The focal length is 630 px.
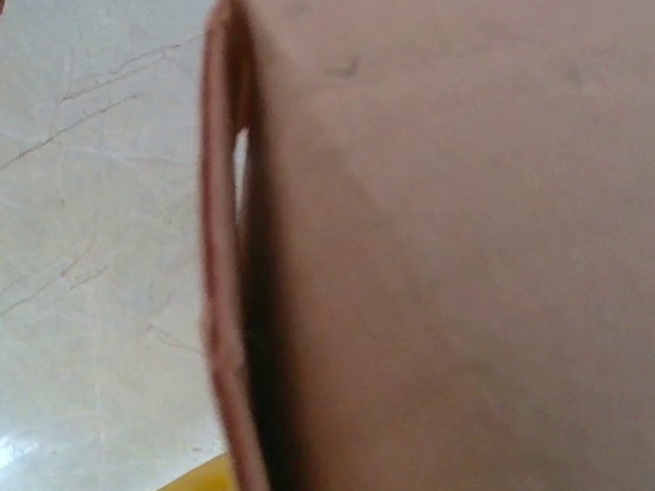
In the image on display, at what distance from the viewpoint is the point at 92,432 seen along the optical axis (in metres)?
0.175

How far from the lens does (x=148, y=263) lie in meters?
0.174

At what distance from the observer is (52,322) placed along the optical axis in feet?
0.525

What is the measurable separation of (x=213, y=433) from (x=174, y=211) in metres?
0.077

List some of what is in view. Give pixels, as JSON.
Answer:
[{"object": "raised box wall", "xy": [496, 271]}]

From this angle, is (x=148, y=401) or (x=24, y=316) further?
(x=148, y=401)

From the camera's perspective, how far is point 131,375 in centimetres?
17.9

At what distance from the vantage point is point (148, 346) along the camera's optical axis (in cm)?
18.1

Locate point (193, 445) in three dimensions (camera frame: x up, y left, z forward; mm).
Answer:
(-64, 43, 199)

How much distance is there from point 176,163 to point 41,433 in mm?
83

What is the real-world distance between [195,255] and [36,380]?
55mm

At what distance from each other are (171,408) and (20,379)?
0.158 feet

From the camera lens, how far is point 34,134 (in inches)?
5.76

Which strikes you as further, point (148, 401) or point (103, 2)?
point (148, 401)

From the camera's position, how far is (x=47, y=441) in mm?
167

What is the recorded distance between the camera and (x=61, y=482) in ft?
0.566

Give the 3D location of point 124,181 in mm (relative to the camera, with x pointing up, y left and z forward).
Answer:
(17, 54, 164)
